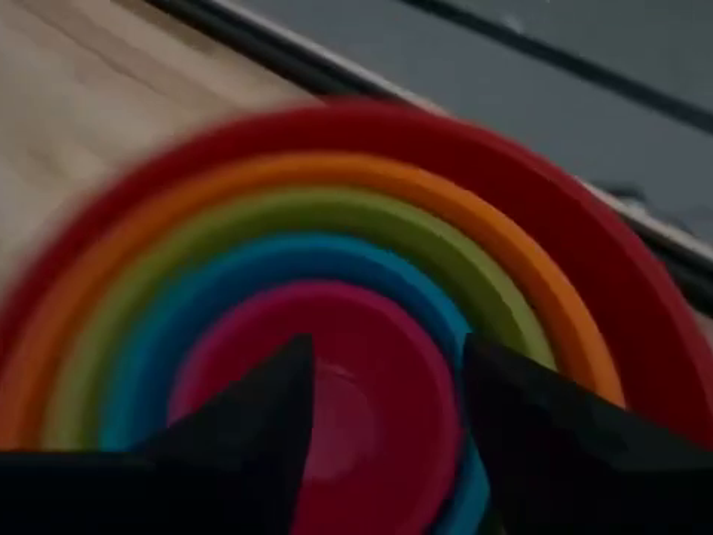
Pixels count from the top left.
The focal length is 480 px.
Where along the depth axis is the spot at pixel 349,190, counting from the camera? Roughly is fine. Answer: 8 inches
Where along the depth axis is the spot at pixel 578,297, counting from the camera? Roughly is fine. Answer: 7 inches
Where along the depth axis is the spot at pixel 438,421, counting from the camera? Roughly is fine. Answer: 7 inches
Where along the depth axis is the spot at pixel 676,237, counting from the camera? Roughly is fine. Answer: 11 inches
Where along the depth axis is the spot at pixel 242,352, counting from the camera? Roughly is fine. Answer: 8 inches
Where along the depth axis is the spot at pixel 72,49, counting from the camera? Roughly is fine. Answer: 15 inches
